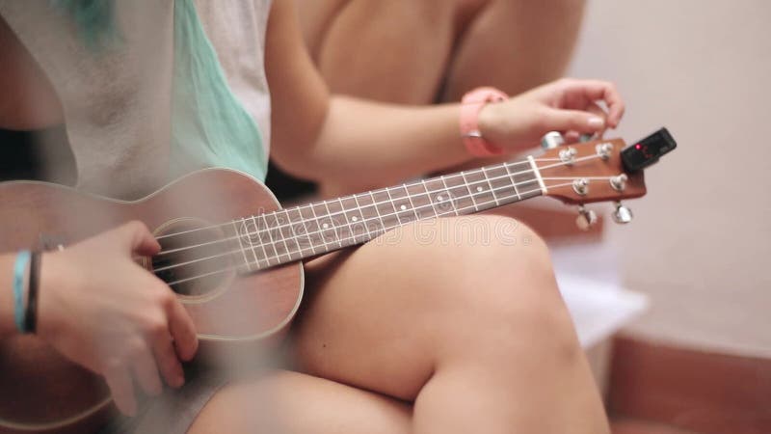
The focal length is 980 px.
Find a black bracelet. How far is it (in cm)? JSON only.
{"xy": [33, 293], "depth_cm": 62.8}
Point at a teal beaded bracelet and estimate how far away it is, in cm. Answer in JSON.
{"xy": [20, 288], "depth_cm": 62.4}
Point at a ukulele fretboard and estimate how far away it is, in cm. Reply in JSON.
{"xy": [377, 213], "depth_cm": 80.4}
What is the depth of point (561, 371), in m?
0.711
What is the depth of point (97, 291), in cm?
64.0
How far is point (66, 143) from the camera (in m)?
0.682
